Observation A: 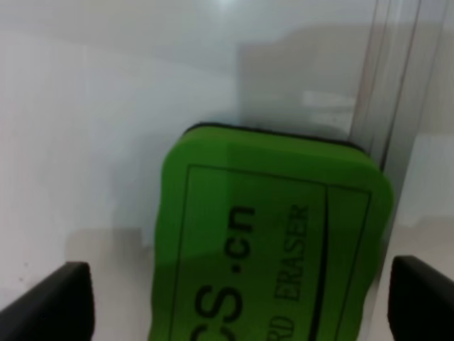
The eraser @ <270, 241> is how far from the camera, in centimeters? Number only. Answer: 11.8
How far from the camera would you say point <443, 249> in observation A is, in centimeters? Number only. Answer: 14.7
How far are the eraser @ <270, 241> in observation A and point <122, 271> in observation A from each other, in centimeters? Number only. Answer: 6.6
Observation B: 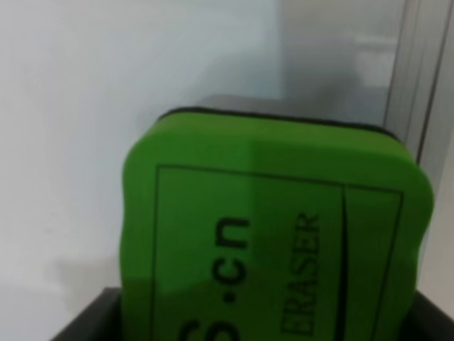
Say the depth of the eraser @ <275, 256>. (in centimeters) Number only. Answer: 9.6
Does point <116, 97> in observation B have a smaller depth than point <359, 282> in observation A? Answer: Nope.
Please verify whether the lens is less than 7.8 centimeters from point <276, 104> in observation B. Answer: Nope.
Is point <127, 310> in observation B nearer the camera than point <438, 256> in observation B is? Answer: Yep.
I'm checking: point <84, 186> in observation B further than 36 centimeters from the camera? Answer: Nope.
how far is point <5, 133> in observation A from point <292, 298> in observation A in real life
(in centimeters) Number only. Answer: 10.5
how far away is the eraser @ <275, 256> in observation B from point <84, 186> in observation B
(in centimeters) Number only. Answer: 8.2
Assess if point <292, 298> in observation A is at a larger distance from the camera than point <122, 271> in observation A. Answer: Nope.
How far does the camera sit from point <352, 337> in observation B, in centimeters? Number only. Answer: 9.9
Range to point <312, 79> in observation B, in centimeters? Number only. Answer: 13.5
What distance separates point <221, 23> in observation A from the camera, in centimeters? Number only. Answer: 12.6
